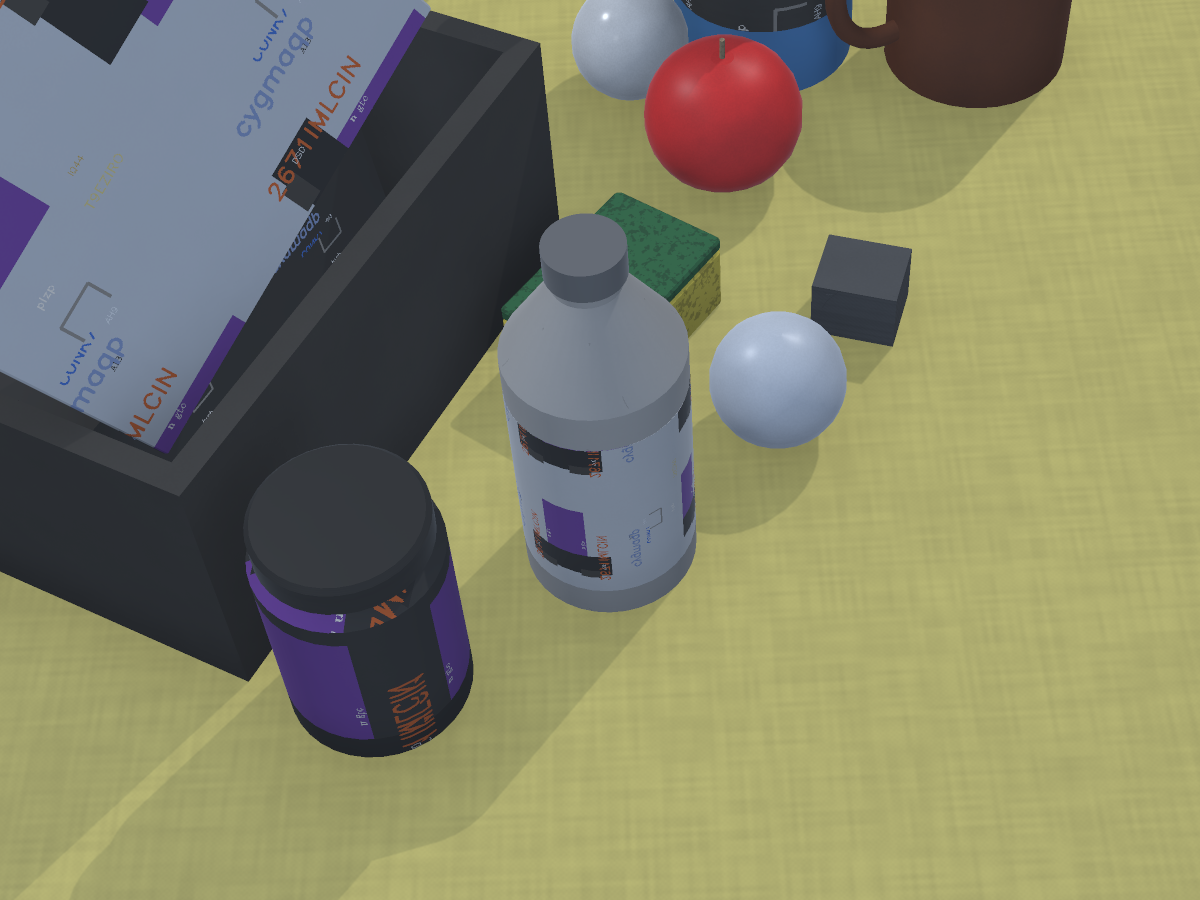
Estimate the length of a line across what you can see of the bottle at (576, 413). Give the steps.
Physical span ≈ 6.8 cm
Opposite edges: (506, 417), (691, 407)
Span in the image = sqrt((691 - 506)^2 + (417 - 407)^2) = 185 px
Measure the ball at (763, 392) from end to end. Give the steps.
Physical span ≈ 5.5 cm
Opposite edges: (729, 427), (825, 331)
Span in the image = sqrt((825 - 729)^2 + (427 - 331)^2) = 136 px
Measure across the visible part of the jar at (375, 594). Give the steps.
Physical span ≈ 6.9 cm
Opposite edges: (266, 631), (453, 569)
Span in the image = sqrt((453 - 266)^2 + (631 - 569)^2) = 197 px
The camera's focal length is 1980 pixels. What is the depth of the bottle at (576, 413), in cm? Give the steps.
Depth = focal length * physical span / span in the image = 1980 * 6.8 / 185 = 72.8 cm
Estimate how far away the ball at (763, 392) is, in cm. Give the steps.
Depth = focal length * physical span / span in the image = 1980 * 5.5 / 136 = 80.1 cm
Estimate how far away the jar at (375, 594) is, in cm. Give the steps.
Depth = focal length * physical span / span in the image = 1980 * 6.9 / 197 = 69.4 cm
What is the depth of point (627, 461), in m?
0.711
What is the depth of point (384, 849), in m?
0.725
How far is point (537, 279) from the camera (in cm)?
84.3
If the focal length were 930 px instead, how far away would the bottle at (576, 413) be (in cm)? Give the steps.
Depth = focal length * physical span / span in the image = 930 * 6.8 / 185 = 34.2 cm
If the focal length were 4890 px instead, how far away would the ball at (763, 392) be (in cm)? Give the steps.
Depth = focal length * physical span / span in the image = 4890 * 5.5 / 136 = 197.8 cm
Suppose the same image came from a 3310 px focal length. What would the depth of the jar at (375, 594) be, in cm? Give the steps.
Depth = focal length * physical span / span in the image = 3310 * 6.9 / 197 = 115.9 cm
